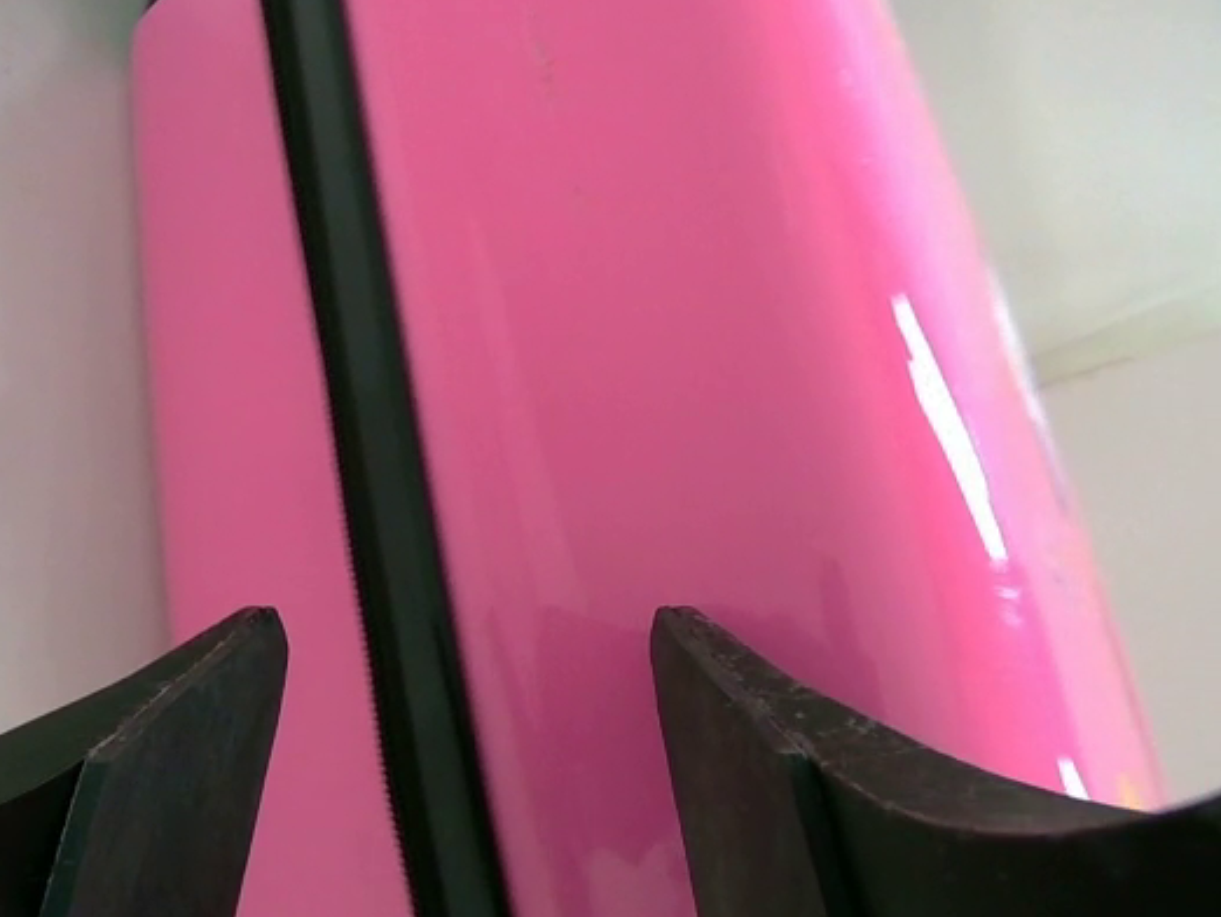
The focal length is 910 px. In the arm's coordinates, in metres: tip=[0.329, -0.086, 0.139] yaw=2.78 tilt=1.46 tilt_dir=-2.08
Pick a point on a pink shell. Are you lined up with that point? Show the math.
Pink shell: at (684, 417)
Where the gripper would land, going straight down: (20, 742)
Offset right in the image ~ 0.010 m
Offset up in the image ~ 0.030 m
Image right, in the arm's axes = (cos(yaw), sin(yaw)) = (cos(2.78), sin(2.78)) = (-0.935, 0.354)
Image up, in the arm's axes = (-sin(yaw), cos(yaw)) = (-0.354, -0.935)
Move = offset right * image right + offset up * image up = 0.010 * (-0.935, 0.354) + 0.030 * (-0.354, -0.935) = (-0.020, -0.025) m
Target = tip + move = (0.329, -0.086) + (-0.020, -0.025) = (0.309, -0.111) m
Distance to move = sqrt((-0.020)**2 + (-0.025)**2) = 0.032 m
Lined up (within 0.02 m)? 0.032 >= 0.02, so no
